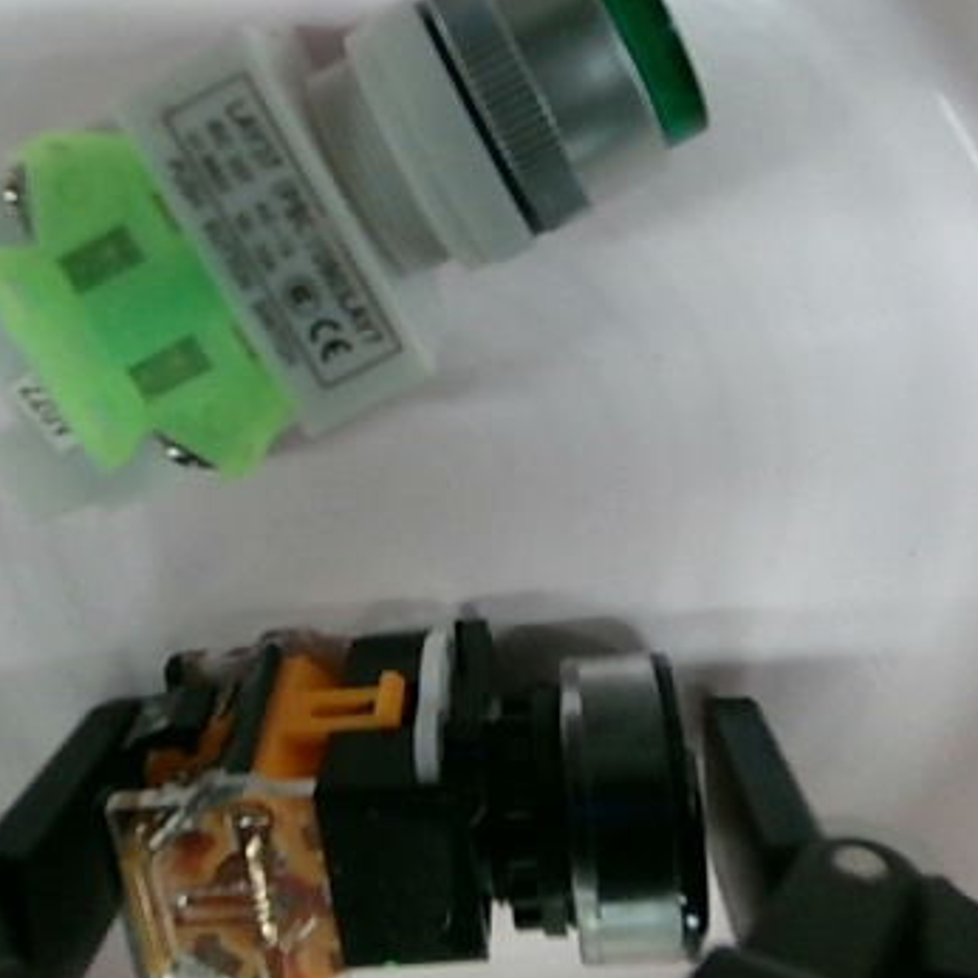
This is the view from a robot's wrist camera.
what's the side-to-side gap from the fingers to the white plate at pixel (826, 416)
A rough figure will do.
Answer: right by 5 cm
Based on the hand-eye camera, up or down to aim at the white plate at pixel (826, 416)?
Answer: up
